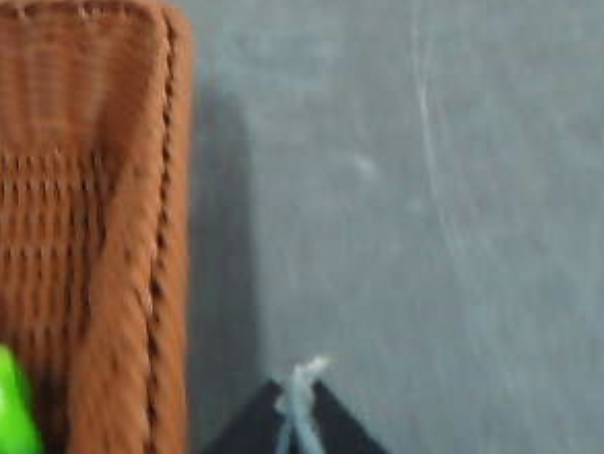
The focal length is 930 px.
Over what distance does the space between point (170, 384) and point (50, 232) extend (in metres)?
0.15

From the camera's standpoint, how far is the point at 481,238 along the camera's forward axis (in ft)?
1.14

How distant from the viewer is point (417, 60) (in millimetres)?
465

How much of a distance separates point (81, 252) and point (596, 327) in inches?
7.01

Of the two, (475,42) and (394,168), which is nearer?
(394,168)

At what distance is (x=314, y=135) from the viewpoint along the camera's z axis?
408 millimetres

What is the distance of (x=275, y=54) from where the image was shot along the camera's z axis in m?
0.47

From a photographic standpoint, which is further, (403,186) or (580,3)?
(580,3)

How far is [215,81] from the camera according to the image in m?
0.45

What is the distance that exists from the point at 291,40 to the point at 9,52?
16.5 cm

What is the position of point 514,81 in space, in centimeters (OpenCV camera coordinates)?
(10.2, -7.0, 44.5)

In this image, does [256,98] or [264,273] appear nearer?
[264,273]

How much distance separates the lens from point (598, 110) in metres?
0.42

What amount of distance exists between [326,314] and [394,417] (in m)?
0.05

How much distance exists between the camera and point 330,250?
0.34 m

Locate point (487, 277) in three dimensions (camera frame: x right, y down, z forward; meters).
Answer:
(0.066, 0.018, 0.328)

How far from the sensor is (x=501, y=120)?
41.6 cm
